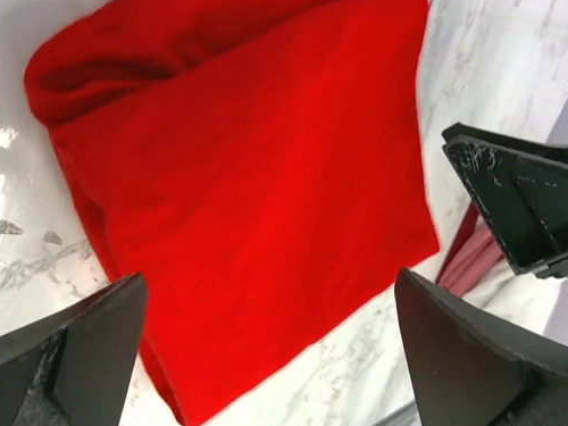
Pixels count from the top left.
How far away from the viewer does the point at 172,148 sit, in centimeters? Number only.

17.7

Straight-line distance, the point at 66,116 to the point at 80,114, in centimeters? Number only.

0.5

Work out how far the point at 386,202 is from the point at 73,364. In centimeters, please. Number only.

25.1

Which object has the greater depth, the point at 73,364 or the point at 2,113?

point at 2,113

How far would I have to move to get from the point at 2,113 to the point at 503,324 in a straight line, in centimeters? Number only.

17.1

